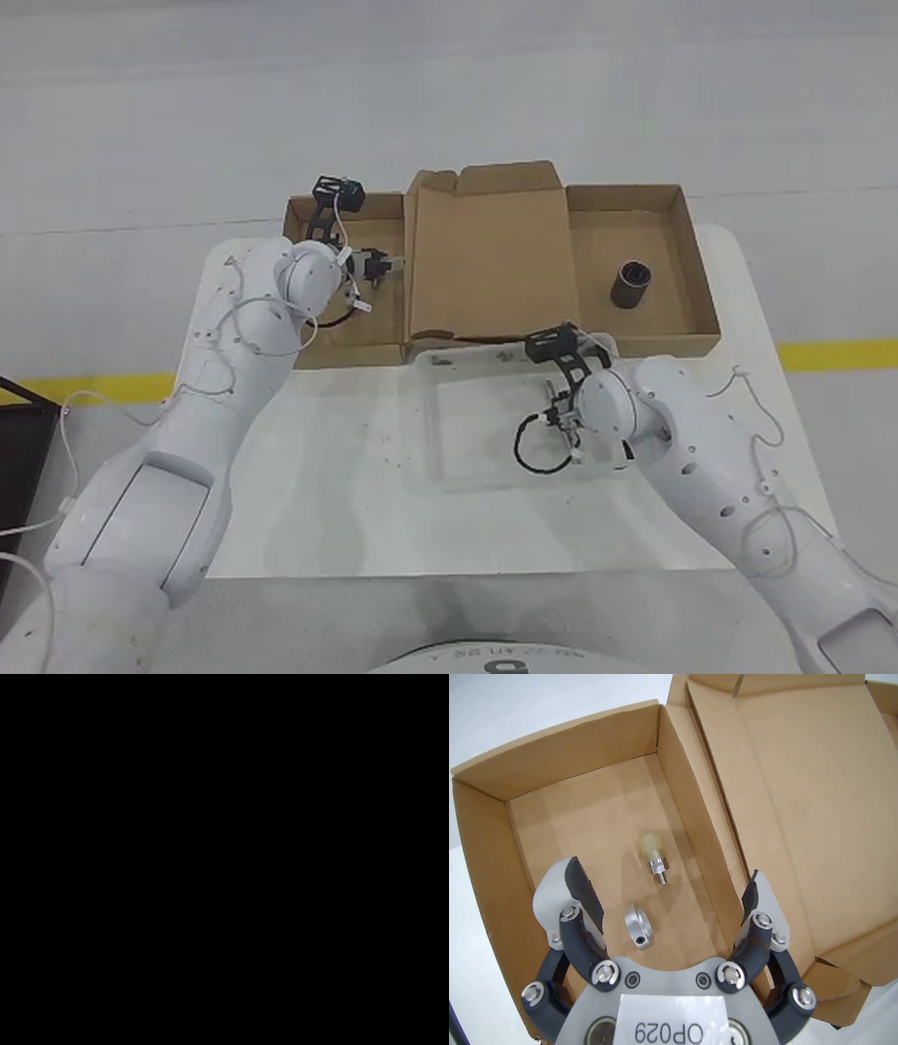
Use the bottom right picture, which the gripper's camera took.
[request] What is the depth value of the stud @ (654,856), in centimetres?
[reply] I'd estimate 18.6 cm.
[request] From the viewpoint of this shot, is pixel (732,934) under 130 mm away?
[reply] no
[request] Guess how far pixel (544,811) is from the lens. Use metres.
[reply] The depth is 0.198 m.
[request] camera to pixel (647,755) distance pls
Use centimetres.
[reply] I'd estimate 21.2 cm.
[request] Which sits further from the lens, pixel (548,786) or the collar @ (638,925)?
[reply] That's pixel (548,786).
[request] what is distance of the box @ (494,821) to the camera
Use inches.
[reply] About 6.7 in from the camera.
